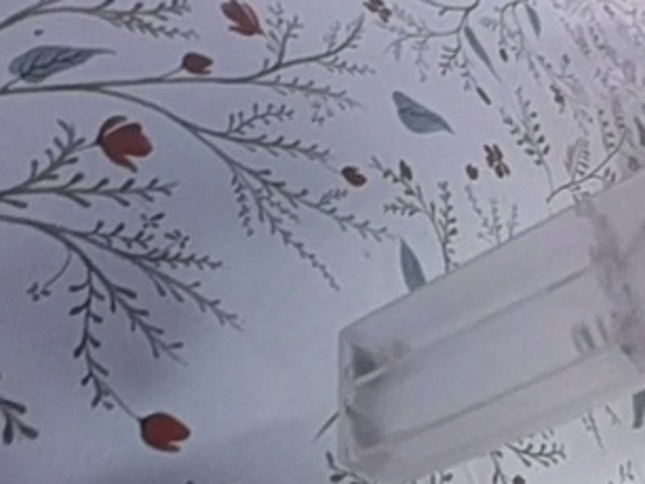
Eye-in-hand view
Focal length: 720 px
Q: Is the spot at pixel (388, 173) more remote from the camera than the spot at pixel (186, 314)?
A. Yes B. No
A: A
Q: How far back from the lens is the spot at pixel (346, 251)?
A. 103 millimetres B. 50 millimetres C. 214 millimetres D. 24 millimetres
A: C
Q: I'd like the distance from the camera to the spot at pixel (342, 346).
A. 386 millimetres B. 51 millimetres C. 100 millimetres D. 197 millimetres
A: D
